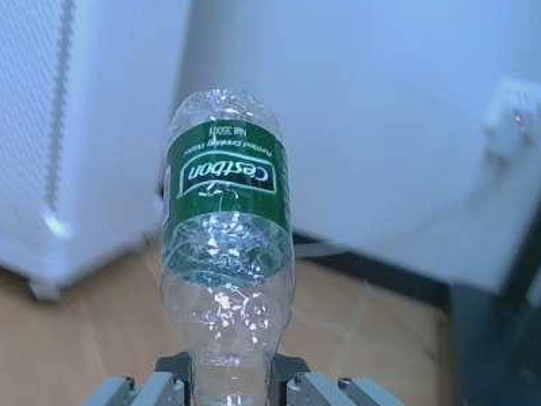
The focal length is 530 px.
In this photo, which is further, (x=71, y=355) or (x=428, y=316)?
(x=428, y=316)

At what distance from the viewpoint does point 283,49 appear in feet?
3.453

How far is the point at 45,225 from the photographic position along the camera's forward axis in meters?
0.672

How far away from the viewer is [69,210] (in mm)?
675

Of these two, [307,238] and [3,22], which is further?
[307,238]

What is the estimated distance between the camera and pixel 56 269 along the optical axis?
0.691m

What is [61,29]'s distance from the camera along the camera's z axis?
59.7 centimetres

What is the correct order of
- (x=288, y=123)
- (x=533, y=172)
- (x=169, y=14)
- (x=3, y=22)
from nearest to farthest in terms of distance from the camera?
(x=3, y=22) < (x=169, y=14) < (x=533, y=172) < (x=288, y=123)

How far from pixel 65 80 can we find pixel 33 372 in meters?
0.360

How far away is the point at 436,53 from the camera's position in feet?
3.211

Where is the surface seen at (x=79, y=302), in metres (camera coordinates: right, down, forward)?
(-0.295, 0.153, 0.778)

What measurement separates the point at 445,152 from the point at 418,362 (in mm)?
381

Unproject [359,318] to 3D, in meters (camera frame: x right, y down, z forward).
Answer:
(0.156, 0.208, 0.959)

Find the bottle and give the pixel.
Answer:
(227, 210)

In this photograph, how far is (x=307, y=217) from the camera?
1.114m

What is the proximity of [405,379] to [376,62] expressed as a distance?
0.557m

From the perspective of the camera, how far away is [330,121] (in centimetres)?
105.7

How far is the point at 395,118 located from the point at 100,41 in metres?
0.585
